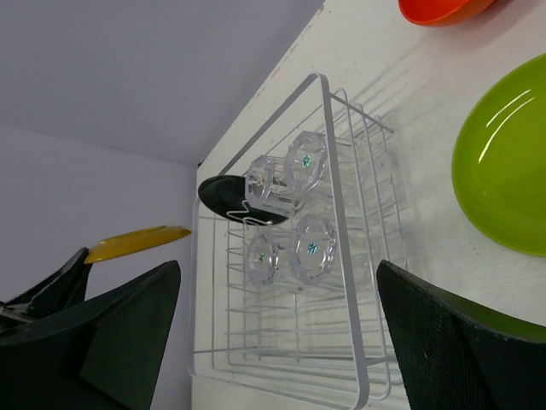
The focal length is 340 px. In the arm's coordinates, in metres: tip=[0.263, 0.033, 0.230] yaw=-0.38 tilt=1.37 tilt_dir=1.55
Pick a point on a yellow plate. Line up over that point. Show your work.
Yellow plate: at (137, 241)
Spot straight below the gripper: (525, 273)
Gap right in the picture ≈ -0.276 m
Gap up in the picture ≈ 0.047 m
Picture right, in the arm's axes = (cos(yaw), sin(yaw)) = (cos(-0.38), sin(-0.38)) = (0.929, -0.371)
Picture up, in the arm's axes = (-sin(yaw), cos(yaw)) = (0.371, 0.929)
Move = gap right * picture right + gap up * picture up = -0.276 * (0.929, -0.371) + 0.047 * (0.371, 0.929) = (-0.239, 0.146) m
Target = tip + move = (0.263, 0.033) + (-0.239, 0.146) = (0.024, 0.179) m
Distance to move = sqrt((-0.239)^2 + 0.146^2) = 0.280 m
Lined up to begin with (within 0.02 m)? 0.280 >= 0.02, so no
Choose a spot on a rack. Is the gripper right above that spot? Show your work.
Rack: at (319, 350)
Spot straight below the gripper: (525, 273)
Gap right in the picture ≈ -0.260 m
Gap up in the picture ≈ -0.080 m
Picture right, in the arm's axes = (cos(yaw), sin(yaw)) = (cos(-0.38), sin(-0.38)) = (0.929, -0.371)
Picture up, in the arm's axes = (-sin(yaw), cos(yaw)) = (0.371, 0.929)
Move = gap right * picture right + gap up * picture up = -0.260 * (0.929, -0.371) + (-0.080) * (0.371, 0.929) = (-0.271, 0.022) m
Target = tip + move = (0.263, 0.033) + (-0.271, 0.022) = (-0.008, 0.055) m
Distance to move = sqrt((-0.271)^2 + 0.022^2) = 0.272 m
Lined up (within 0.02 m)? 0.272 >= 0.02, so no
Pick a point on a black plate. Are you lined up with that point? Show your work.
Black plate: at (220, 192)
Spot straight below the gripper: (525, 273)
Gap right in the picture ≈ -0.332 m
Gap up in the picture ≈ 0.142 m
Picture right, in the arm's axes = (cos(yaw), sin(yaw)) = (cos(-0.38), sin(-0.38)) = (0.929, -0.371)
Picture up, in the arm's axes = (-sin(yaw), cos(yaw)) = (0.371, 0.929)
Move = gap right * picture right + gap up * picture up = -0.332 * (0.929, -0.371) + 0.142 * (0.371, 0.929) = (-0.256, 0.255) m
Target = tip + move = (0.263, 0.033) + (-0.256, 0.255) = (0.007, 0.288) m
Distance to move = sqrt((-0.256)^2 + 0.255^2) = 0.361 m
Lined up (within 0.02 m)? 0.361 >= 0.02, so no
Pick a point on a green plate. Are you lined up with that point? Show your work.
Green plate: at (499, 154)
Spot straight below the gripper: (525, 273)
Gap right in the picture ≈ 0.002 m
Gap up in the picture ≈ 0.097 m
Picture right, in the arm's axes = (cos(yaw), sin(yaw)) = (cos(-0.38), sin(-0.38)) = (0.929, -0.371)
Picture up, in the arm's axes = (-sin(yaw), cos(yaw)) = (0.371, 0.929)
Move = gap right * picture right + gap up * picture up = 0.002 * (0.929, -0.371) + 0.097 * (0.371, 0.929) = (0.038, 0.089) m
Target = tip + move = (0.263, 0.033) + (0.038, 0.089) = (0.301, 0.122) m
Distance to move = sqrt(0.038^2 + 0.089^2) = 0.097 m
Lined up (within 0.02 m)? 0.097 >= 0.02, so no
